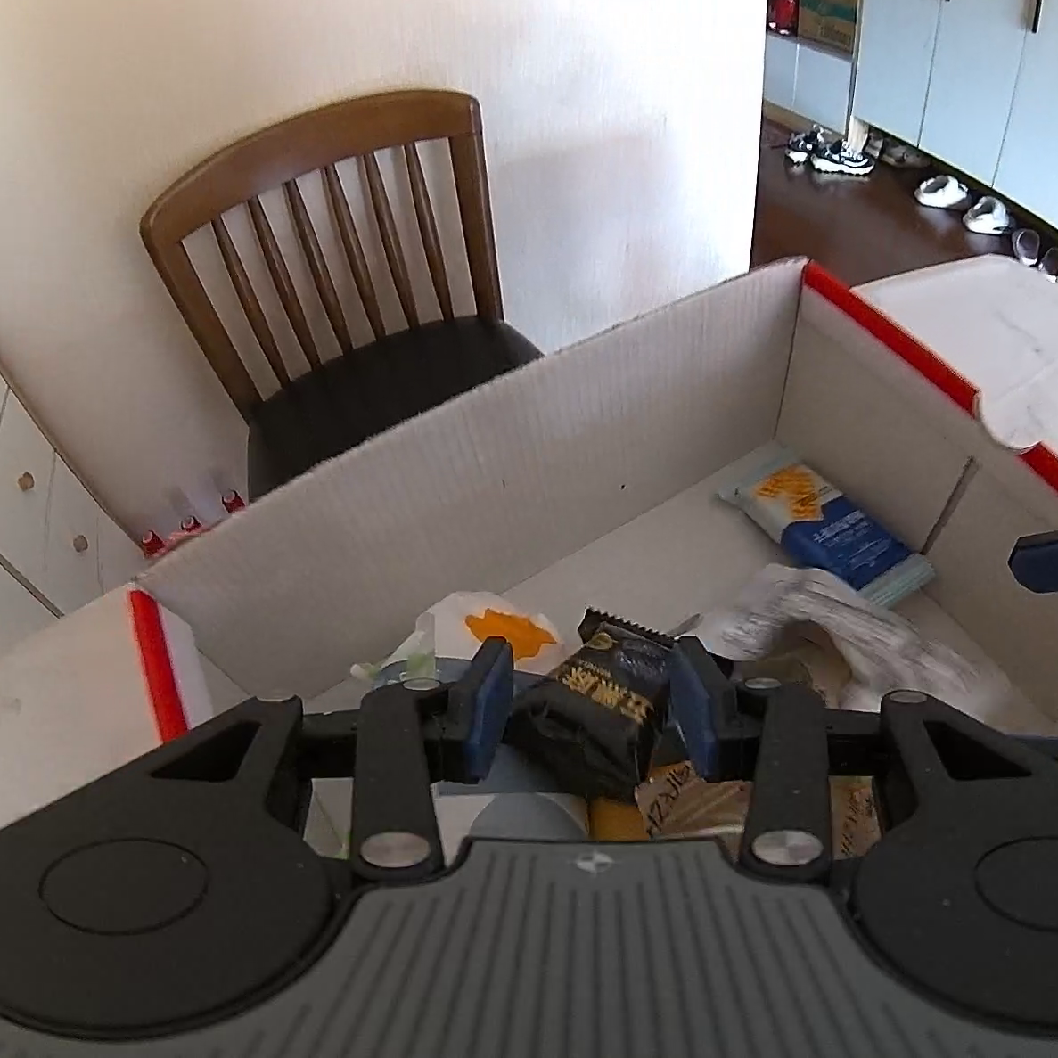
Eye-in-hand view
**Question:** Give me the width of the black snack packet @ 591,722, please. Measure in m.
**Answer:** 0.039

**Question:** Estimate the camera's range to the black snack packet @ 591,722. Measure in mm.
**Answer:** 181

